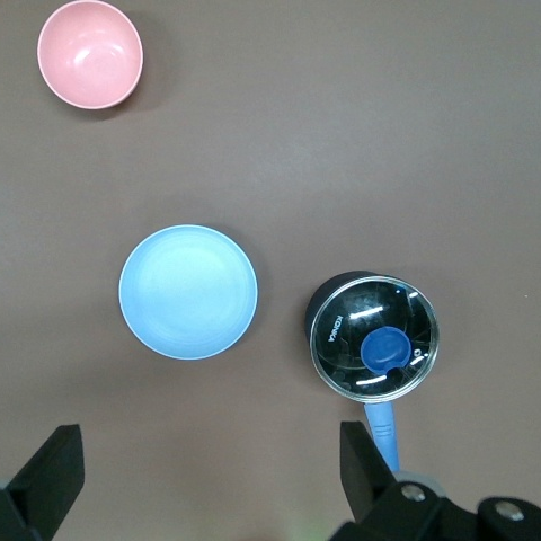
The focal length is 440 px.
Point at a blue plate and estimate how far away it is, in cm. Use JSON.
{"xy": [188, 290], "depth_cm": 65.1}
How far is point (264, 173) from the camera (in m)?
0.632
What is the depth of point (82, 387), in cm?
67.6
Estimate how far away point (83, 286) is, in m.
0.656
